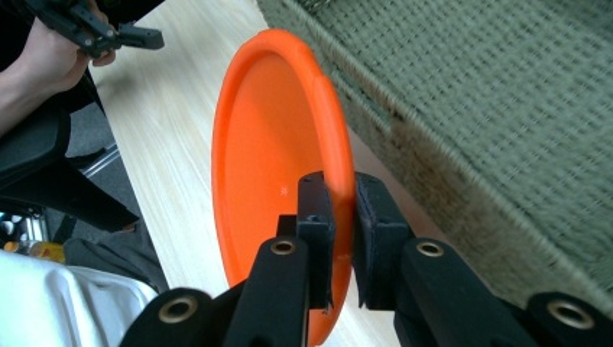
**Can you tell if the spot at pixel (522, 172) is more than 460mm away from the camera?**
No

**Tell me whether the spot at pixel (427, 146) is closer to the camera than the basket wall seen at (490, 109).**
Yes

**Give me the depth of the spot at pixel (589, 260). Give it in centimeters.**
22.9cm

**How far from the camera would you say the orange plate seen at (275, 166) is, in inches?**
7.8in

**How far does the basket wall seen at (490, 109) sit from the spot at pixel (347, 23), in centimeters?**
19.0cm

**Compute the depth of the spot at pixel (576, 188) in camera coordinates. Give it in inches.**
9.8in

